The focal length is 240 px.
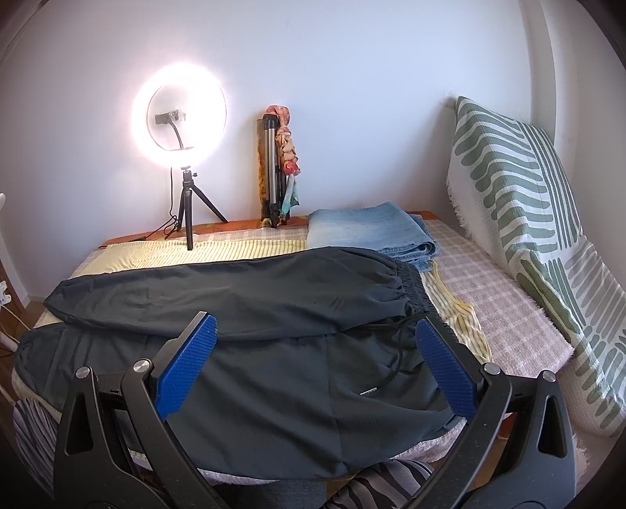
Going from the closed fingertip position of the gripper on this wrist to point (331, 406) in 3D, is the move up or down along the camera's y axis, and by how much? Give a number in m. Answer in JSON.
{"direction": "down", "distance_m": 0.135}

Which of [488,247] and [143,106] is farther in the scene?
[488,247]

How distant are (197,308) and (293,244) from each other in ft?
0.883

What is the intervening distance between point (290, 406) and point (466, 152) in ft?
2.401

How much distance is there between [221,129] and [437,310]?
1.880ft

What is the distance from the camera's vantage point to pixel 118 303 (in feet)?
1.172

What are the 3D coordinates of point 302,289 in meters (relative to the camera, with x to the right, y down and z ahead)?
(-0.020, 0.068, 0.389)

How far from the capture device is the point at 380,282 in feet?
1.261

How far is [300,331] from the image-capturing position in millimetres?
316

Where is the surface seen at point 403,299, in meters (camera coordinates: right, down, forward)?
(0.133, 0.079, 0.339)

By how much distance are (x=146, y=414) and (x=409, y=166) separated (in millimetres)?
786

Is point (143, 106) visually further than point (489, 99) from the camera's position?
No

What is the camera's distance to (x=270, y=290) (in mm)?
390

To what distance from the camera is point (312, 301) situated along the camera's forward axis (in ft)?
1.146

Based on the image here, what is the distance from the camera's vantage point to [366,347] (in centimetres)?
28.9

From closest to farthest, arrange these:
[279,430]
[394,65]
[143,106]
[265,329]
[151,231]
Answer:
1. [279,430]
2. [265,329]
3. [143,106]
4. [394,65]
5. [151,231]

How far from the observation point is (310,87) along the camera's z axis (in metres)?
0.533

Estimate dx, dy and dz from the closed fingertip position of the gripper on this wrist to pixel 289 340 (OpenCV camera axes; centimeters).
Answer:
(-3.5, 9.1, 18.2)

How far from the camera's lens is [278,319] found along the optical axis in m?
0.326

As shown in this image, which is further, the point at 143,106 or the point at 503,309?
the point at 143,106

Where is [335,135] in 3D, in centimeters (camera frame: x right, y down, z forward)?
(5.9, -30.5, 61.3)

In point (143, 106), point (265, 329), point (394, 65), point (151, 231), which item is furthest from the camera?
point (151, 231)

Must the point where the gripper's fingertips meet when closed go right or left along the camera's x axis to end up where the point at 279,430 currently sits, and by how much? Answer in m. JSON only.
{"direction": "left", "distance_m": 0.037}

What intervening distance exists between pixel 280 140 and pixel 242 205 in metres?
0.231

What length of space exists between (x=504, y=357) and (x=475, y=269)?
244mm

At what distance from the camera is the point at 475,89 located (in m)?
0.552

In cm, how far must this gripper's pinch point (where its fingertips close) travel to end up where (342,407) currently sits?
16.2
